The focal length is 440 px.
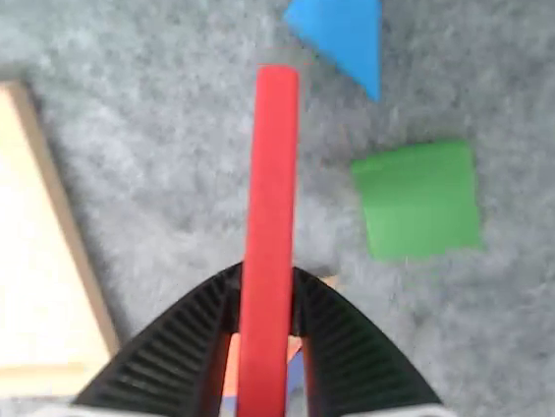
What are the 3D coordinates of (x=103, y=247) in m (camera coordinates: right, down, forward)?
(-0.063, 0.014, 0.162)

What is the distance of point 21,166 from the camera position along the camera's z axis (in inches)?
5.51

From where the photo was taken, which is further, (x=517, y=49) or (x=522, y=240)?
(x=522, y=240)

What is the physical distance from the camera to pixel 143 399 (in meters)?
0.080

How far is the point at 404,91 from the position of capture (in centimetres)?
13.0

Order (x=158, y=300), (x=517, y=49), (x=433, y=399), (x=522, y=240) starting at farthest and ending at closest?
(x=158, y=300) > (x=522, y=240) > (x=517, y=49) > (x=433, y=399)

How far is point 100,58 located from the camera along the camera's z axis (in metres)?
0.132

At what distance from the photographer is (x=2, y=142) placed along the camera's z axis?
0.137 metres

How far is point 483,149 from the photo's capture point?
13.5 cm

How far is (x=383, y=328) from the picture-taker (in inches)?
6.75

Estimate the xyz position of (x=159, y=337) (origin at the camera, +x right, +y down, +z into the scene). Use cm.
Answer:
(-2.5, 2.7, 9.5)

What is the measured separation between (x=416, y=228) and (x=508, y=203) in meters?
0.031

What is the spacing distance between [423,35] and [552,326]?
4.55 inches

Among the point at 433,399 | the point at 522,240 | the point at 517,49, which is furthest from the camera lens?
the point at 522,240

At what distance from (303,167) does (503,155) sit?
2.41 inches

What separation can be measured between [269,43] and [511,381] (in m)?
0.157

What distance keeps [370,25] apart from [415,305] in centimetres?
10.0

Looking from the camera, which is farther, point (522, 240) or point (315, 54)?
point (522, 240)

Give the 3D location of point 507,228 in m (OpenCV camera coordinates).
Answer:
(0.075, 0.007, 0.146)

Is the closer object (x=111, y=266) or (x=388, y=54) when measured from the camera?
(x=388, y=54)

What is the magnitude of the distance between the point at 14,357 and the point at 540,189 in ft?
0.668

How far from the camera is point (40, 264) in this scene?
0.163m

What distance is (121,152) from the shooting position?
145mm
